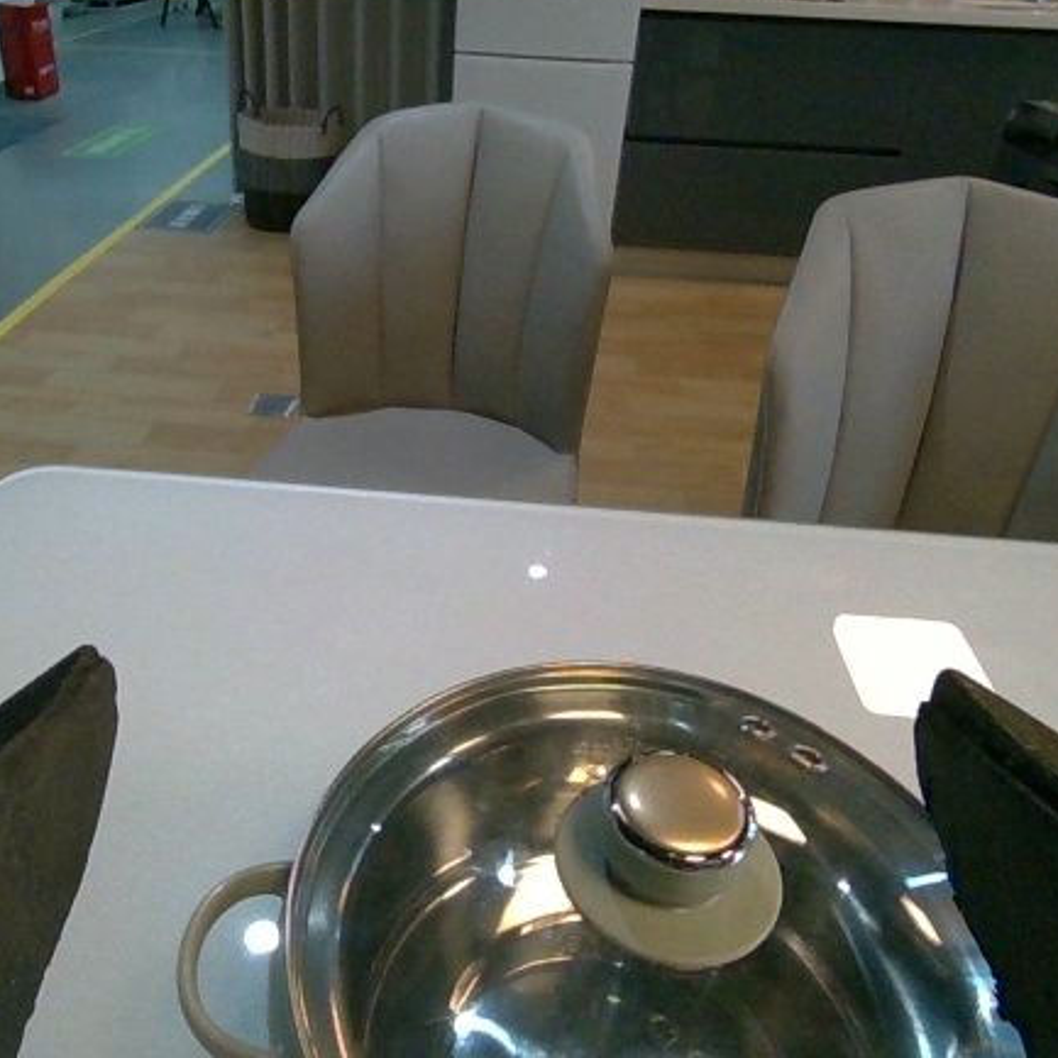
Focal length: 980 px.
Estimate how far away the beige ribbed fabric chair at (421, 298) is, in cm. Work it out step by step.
Physical span: about 46.1 cm
Endpoints: (295, 279), (599, 326)
Apparent span = sqrt((599 - 295)^2 + (326 - 279)^2) = 308 px
Depth = focal length * physical span / apparent span = 980 * 46.1 / 308 = 146.7 cm
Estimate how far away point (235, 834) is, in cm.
51.6
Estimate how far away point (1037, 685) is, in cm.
63.9
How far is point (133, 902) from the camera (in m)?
0.476
